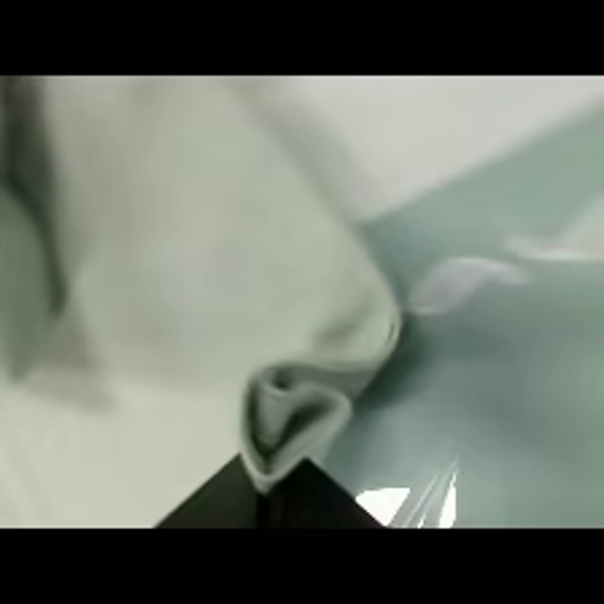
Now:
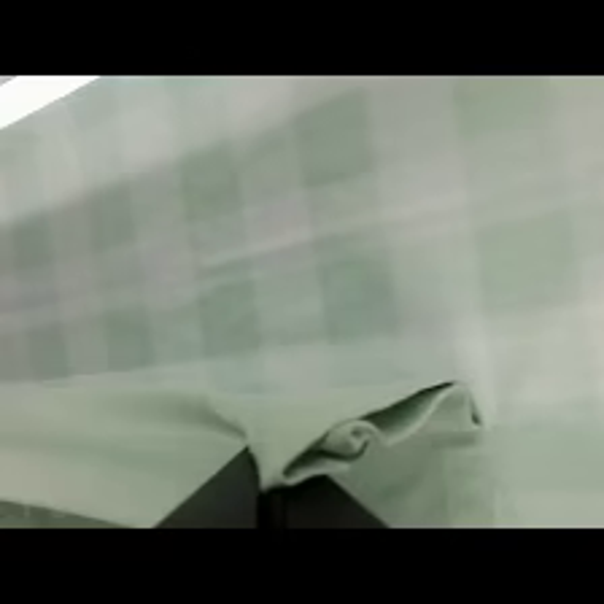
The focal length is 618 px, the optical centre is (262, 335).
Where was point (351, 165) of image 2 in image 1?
out of view
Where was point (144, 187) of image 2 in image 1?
out of view
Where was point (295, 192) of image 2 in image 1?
out of view
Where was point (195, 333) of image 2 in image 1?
out of view
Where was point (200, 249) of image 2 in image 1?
out of view
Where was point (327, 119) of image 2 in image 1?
out of view
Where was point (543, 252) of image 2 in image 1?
out of view
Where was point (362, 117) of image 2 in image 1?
out of view
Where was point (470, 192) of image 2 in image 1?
out of view
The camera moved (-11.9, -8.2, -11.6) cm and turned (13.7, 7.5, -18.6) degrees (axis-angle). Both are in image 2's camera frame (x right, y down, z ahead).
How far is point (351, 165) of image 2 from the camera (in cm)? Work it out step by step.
Match in image 1: out of view, so can't triangulate
Depth by eye ≈ 30.5 cm
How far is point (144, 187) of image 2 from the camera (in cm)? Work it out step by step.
Match in image 1: out of view, so can't triangulate
Depth by eye ≈ 37.9 cm
